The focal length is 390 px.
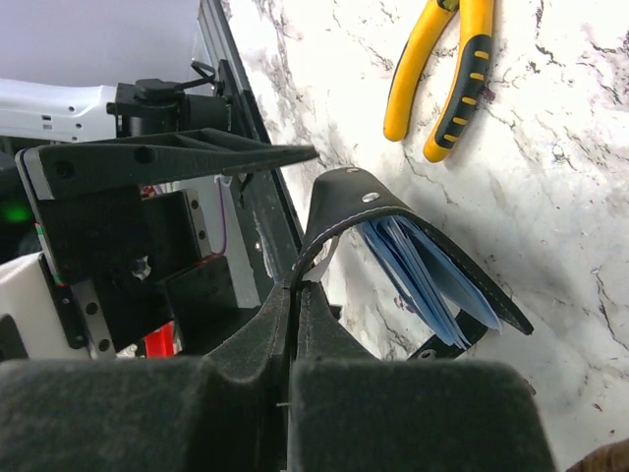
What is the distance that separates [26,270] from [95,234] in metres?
0.03

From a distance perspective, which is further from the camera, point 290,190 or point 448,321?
point 290,190

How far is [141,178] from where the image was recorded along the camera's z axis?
0.17 m

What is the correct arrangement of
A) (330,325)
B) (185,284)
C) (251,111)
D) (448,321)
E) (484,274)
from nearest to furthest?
(330,325) < (484,274) < (448,321) < (185,284) < (251,111)

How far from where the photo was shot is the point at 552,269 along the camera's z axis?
0.527 feet

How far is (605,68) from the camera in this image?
13.9 centimetres

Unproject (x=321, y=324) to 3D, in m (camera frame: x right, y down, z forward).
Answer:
(0.001, 0.022, 0.098)

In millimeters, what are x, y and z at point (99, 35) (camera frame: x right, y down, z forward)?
(-373, -348, 652)

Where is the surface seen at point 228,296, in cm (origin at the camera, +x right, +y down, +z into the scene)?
(-5.8, 3.8, 25.2)

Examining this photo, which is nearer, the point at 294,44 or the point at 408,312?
the point at 408,312

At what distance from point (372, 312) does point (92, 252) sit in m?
0.18

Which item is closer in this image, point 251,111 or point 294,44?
point 294,44

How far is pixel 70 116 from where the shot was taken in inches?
16.38

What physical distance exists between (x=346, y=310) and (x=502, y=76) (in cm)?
19.6

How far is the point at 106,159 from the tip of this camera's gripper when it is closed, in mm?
103

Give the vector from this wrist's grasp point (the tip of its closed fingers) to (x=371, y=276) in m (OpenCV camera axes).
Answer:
(0.044, 0.007, 0.125)

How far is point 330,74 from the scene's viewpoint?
1.002 feet

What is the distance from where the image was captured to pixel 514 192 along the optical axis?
17.4 centimetres

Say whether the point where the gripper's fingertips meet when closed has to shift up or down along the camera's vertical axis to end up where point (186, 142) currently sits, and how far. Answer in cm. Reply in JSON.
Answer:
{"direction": "up", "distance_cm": 7.1}

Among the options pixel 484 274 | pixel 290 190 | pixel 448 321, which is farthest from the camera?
pixel 290 190

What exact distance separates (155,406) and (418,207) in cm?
21.4

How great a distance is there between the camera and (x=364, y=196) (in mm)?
158

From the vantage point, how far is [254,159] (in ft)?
0.61

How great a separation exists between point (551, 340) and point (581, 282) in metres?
0.03

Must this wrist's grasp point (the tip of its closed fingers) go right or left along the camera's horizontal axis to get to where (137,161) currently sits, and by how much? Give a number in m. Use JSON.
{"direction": "left", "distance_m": 0.075}

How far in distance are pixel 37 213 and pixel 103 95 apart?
33.0cm

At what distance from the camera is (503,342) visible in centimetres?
18.3
